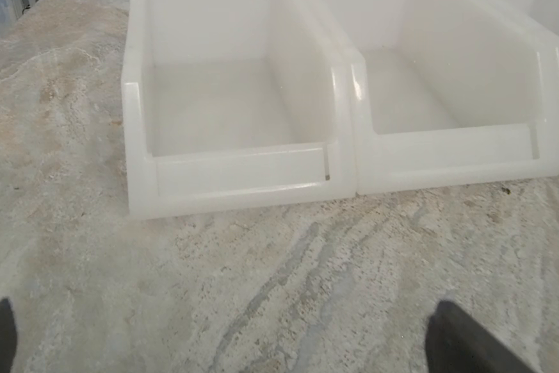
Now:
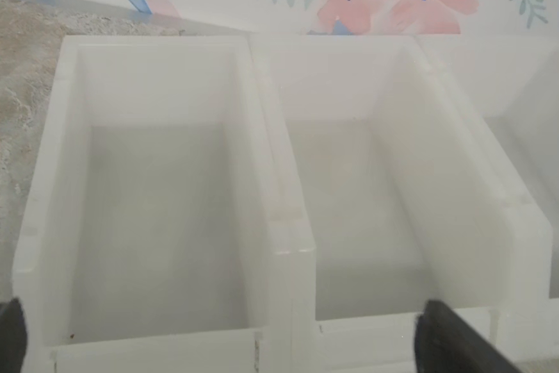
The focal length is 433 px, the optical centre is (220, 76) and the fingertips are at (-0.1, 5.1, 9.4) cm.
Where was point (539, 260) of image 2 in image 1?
out of view
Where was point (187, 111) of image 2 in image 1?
[235, 44]
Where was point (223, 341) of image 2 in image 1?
[296, 152]
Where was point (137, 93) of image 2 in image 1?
[193, 26]
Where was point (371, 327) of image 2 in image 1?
[423, 140]
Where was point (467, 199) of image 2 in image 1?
[492, 50]
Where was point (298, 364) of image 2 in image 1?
[363, 169]
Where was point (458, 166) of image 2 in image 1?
[480, 29]
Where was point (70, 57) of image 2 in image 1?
out of view
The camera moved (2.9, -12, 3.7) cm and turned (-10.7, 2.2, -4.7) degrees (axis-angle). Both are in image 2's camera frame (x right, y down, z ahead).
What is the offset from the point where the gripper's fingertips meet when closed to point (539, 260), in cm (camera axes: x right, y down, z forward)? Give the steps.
Same point in image 1: out of view, so can't triangulate
Depth ≈ 21.3 cm
Right of the camera ≈ 15.8 cm
Down from the camera ≈ 8.4 cm
From the fingertips = (right, down, depth) − fingertips = (15.8, 8.4, 21.3) − (-0.1, 5.1, 9.4) = (15.9, 3.3, 11.9) cm
Would the fingertips close on that exact spot? no
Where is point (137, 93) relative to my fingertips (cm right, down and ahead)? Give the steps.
Same point in image 1: (193, 26)
Lens distortion: small
Without the rotation = (193, 26) rotated by (10.7, -2.2, 4.7) degrees = (183, -62)
Parallax in y = -62 − 93 = -155 px
Pixels from centre = -62 − 76 = -138 px
Depth = (focal length × move down − pixels from centre × move ahead) ÷ parallax = (433 × (-12) − (-138) × 3.7) ÷ (-155) = (-5196 − (-510.6)) ÷ (-155) = -4685.4 ÷ (-155) = 30.2 cm
Right of the camera = (x − centre x) × depth ÷ focal length = (137 − 220) × 30.2 ÷ 433 = -5.8 cm
Down from the camera = (y − centre y) × depth ÷ focal length = (93 − 76) × 30.2 ÷ 433 = 1.2 cm
From the fingertips = (right, down, depth) − fingertips = (-5.8, 1.2, 30.2) − (-0.1, 5.1, 9.4) = (-5.7, -3.9, 20.8) cm
Would the fingertips close on that exact spot? no
